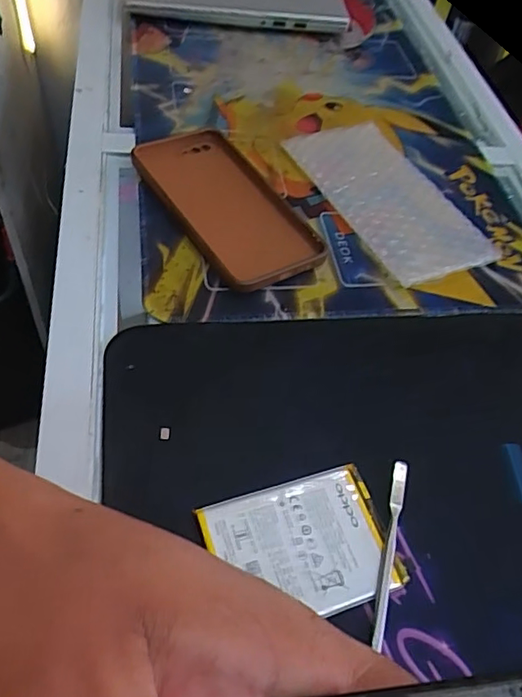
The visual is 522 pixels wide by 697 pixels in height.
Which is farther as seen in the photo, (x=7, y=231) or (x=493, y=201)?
(x=7, y=231)

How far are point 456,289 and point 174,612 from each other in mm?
324

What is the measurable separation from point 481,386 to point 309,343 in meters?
0.119

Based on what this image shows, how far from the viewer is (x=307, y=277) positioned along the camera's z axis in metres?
0.367

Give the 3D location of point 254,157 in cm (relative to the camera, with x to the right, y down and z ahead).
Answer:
(-0.5, -15.1, 43.9)

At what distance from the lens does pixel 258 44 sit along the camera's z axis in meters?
0.533

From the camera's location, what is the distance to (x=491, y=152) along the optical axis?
0.499m

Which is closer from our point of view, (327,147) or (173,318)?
(173,318)

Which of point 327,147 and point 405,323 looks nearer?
point 405,323

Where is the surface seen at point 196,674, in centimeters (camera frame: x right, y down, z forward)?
(-1.2, 6.0, 10.3)

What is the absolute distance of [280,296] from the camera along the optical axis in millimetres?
357

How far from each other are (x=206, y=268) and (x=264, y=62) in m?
0.265

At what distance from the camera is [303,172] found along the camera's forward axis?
0.425 metres

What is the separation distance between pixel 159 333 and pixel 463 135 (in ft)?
1.105

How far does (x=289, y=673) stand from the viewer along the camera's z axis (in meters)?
0.107

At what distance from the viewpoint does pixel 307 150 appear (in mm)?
438

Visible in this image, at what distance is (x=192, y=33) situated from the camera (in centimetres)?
52.4

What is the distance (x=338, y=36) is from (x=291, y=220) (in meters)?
0.275

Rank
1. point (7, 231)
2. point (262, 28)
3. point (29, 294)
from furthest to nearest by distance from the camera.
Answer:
point (29, 294) > point (7, 231) > point (262, 28)

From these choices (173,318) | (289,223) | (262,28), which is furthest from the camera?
(262,28)

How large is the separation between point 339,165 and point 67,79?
101.0 centimetres

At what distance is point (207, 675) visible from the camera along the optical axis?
0.340 feet

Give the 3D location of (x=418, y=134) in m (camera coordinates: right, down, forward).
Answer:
(0.137, -0.186, 0.483)
